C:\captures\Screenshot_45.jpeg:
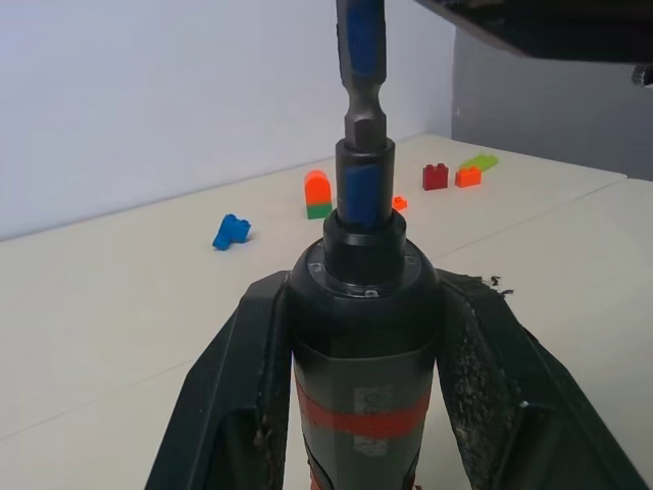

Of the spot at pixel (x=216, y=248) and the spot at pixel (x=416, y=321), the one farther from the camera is the spot at pixel (x=216, y=248).
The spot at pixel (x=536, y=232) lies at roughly 427mm from the camera.
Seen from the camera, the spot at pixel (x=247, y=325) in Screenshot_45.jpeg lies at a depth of 72mm.
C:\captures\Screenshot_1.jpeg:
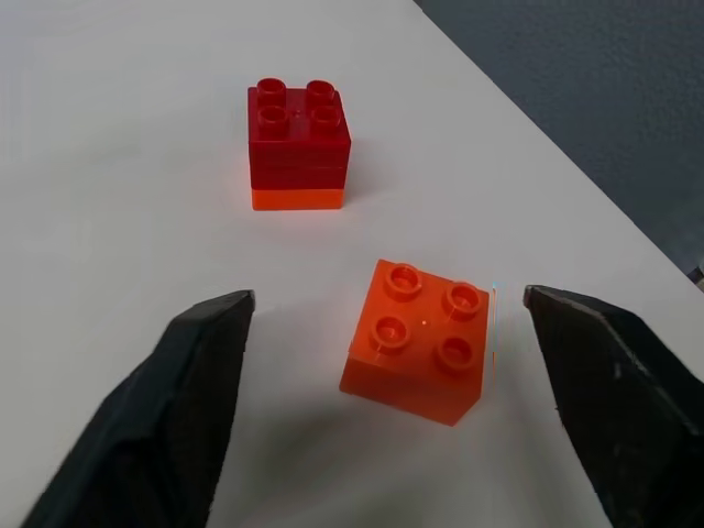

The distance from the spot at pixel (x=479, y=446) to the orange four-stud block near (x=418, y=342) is 35mm.
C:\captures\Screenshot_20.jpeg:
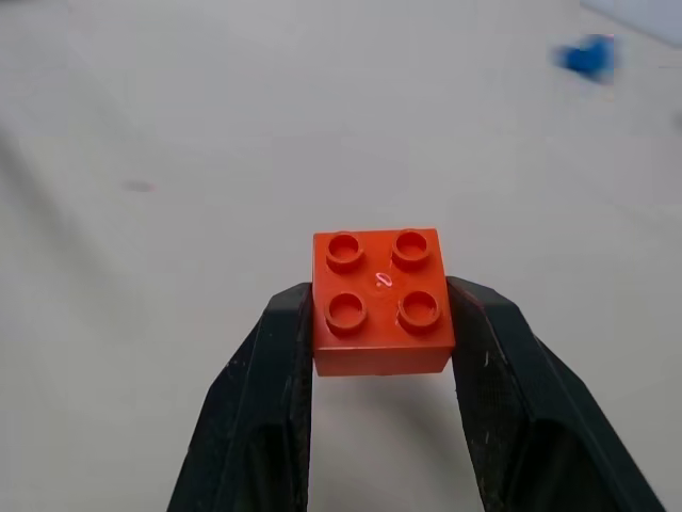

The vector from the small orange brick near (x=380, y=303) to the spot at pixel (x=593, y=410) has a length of 42mm.
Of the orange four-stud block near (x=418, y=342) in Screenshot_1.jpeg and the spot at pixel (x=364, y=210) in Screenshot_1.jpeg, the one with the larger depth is the spot at pixel (x=364, y=210) in Screenshot_1.jpeg.
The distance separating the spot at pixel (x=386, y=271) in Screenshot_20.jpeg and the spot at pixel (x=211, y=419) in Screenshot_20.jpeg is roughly 48mm.
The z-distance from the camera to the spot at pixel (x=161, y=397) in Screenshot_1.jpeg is 60mm.
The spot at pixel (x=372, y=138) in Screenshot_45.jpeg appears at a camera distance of 71mm.
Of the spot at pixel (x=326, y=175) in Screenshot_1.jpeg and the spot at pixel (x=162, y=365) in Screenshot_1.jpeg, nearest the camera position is the spot at pixel (x=162, y=365) in Screenshot_1.jpeg.
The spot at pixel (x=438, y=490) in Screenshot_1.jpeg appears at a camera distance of 105mm.
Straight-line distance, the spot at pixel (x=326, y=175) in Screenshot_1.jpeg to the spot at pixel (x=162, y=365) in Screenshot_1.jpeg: 98mm.
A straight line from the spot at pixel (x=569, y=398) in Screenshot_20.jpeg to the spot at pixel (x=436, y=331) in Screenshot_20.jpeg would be 29mm long.
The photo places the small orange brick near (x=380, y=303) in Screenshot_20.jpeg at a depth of 89mm.
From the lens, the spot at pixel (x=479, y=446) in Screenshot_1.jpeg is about 113mm away.
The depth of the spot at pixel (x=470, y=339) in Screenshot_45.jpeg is 71mm.
